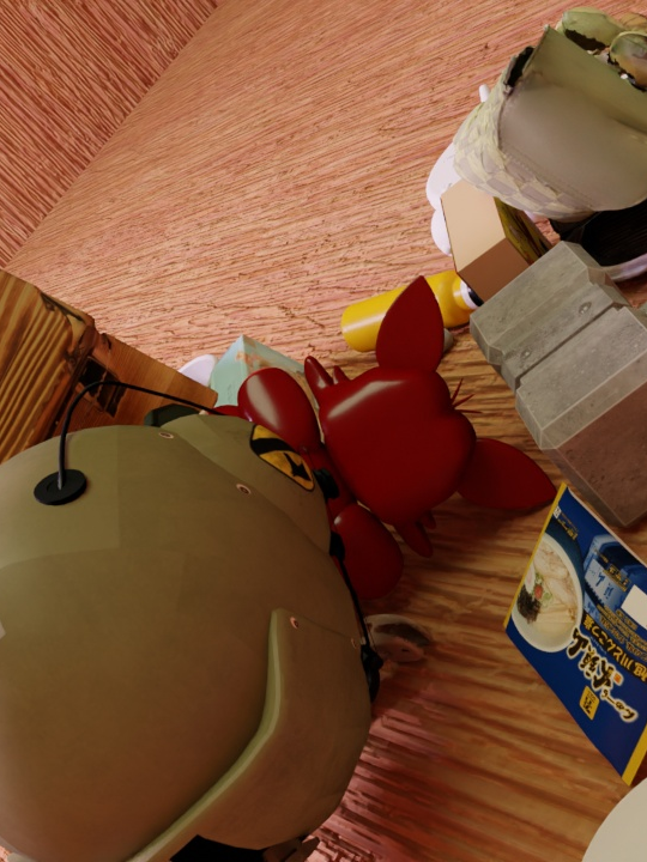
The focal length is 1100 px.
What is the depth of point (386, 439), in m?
0.622
